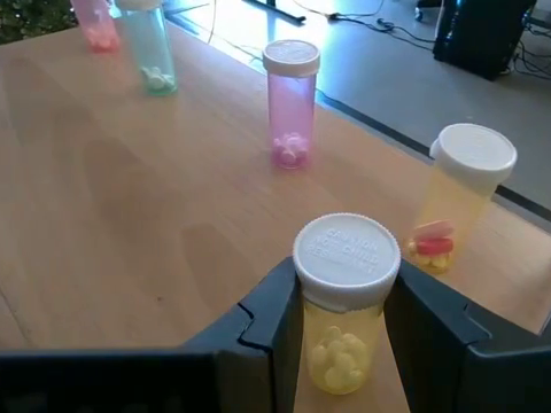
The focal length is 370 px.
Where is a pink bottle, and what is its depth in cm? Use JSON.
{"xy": [289, 55], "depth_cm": 16.5}
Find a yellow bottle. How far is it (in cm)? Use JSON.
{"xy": [346, 247], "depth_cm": 9.1}
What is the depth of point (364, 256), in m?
0.089
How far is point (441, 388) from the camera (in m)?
0.067
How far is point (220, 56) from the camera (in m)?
0.295
